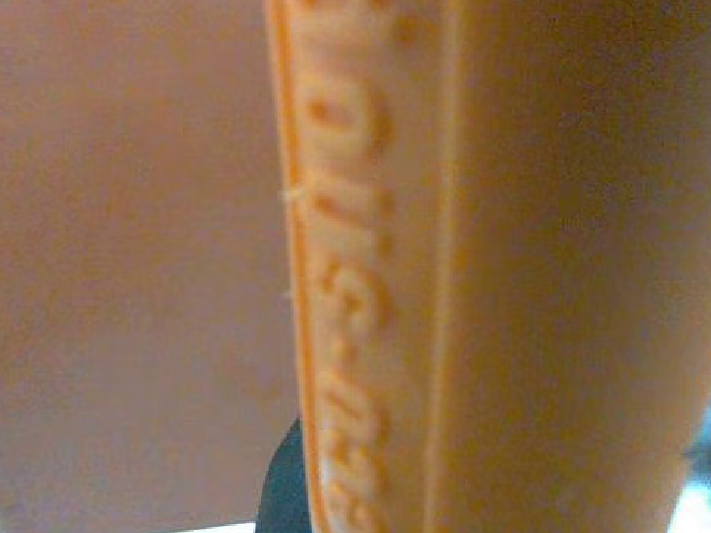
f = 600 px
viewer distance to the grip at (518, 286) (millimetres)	48
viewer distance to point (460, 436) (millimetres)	55
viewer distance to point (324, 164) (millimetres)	54
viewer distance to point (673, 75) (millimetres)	41
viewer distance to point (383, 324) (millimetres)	56
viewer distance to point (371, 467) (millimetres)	61
